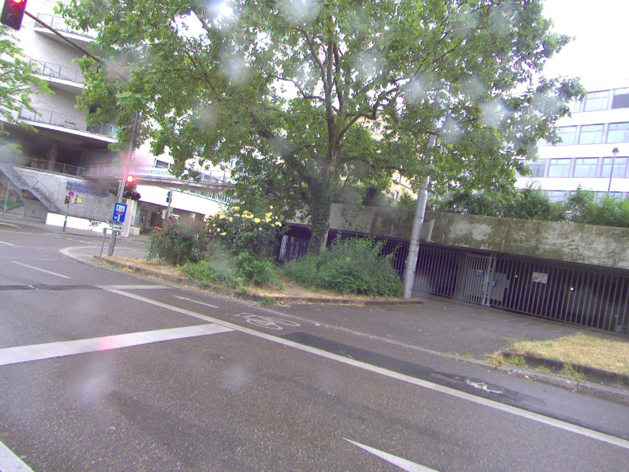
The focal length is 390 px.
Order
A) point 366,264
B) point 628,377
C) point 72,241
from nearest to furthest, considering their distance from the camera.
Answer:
point 628,377, point 366,264, point 72,241

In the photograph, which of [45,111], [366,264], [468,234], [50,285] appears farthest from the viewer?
[45,111]

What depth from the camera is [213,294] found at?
10.1 m

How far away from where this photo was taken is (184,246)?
13.1 m

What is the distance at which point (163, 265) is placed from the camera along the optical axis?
1374 cm

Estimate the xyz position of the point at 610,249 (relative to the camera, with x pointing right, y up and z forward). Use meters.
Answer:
(11.47, -0.51, 14.94)

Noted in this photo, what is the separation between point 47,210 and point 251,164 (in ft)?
94.3

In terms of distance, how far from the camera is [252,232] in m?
11.4

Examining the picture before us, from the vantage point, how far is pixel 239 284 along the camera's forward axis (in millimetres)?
10162

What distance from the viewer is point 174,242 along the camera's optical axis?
13697mm

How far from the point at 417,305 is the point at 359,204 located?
7157mm

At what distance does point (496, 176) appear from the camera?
35.2 feet

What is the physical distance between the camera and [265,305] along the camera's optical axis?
30.7 feet

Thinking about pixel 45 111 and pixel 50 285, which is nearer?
pixel 50 285

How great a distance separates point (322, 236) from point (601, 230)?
36.3 feet

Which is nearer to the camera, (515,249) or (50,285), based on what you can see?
(50,285)

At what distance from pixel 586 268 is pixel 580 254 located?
6.91 ft

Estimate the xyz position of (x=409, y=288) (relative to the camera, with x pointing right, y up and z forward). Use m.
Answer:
(3.61, -1.95, 14.69)

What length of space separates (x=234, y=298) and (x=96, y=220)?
3268 centimetres

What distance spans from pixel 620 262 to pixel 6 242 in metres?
25.0

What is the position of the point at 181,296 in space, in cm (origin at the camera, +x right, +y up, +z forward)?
(-312, -136, 907)

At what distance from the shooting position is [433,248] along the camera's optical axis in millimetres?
24130

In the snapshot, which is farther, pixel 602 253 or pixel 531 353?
pixel 602 253
